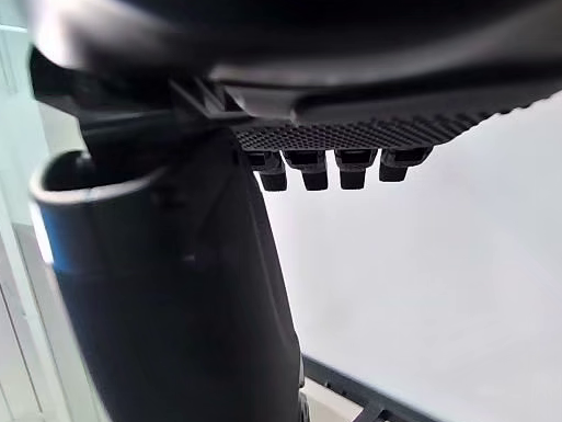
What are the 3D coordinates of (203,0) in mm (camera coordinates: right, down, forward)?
(-9, -24, 40)

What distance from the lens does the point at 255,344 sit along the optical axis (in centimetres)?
5.7

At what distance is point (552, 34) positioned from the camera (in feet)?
0.128

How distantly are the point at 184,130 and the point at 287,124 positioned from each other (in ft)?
0.063

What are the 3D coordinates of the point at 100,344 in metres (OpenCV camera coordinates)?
(-0.027, 0.020, 0.051)

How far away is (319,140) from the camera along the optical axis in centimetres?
7.7

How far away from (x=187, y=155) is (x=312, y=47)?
0.024 m

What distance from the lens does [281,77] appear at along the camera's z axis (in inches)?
1.87

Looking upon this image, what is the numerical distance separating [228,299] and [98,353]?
0.066ft

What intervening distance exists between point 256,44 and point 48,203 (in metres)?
0.035

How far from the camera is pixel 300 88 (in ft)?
0.160

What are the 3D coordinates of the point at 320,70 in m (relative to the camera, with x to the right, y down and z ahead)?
(0.006, -0.019, 0.046)

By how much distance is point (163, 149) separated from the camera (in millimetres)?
52

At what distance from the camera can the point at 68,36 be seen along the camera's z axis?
0.046 meters

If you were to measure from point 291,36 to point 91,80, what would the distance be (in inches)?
1.13

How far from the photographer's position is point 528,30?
0.126ft

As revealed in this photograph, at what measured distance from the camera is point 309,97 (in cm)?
5.0
